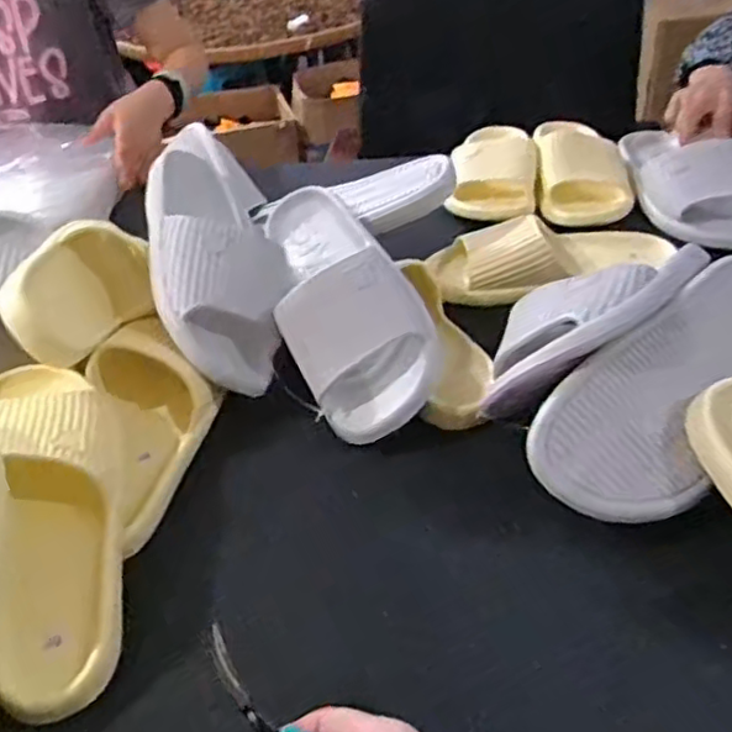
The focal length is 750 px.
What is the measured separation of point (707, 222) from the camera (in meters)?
0.84

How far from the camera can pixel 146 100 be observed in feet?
3.48

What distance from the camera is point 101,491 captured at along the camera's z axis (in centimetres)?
48.6

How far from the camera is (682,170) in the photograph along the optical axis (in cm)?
85.2

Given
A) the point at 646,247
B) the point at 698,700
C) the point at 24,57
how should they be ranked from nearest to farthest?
the point at 698,700 → the point at 646,247 → the point at 24,57

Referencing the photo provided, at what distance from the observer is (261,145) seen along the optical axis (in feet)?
7.71

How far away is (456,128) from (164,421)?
1.11m

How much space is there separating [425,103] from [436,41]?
0.384 ft

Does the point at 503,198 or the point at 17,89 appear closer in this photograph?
the point at 503,198

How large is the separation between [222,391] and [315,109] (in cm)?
206.7

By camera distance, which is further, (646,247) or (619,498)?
(646,247)

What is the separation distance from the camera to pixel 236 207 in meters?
0.73

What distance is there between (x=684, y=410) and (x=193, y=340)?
1.181 feet

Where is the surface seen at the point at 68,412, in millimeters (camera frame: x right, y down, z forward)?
(-209, 32, 511)

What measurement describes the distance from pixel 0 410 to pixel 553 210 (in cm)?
64.0

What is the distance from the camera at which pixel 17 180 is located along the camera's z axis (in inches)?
36.28

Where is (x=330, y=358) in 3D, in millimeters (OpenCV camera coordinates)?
(-30, -7, 592)

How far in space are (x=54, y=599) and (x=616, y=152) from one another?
2.606ft

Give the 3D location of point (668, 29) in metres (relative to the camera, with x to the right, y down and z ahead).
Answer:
(0.980, -1.111, 2.554)

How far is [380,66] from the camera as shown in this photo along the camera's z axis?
4.989ft

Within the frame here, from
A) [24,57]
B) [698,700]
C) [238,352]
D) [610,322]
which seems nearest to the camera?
[698,700]

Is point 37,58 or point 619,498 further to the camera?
point 37,58

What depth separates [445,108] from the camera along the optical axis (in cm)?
151.0
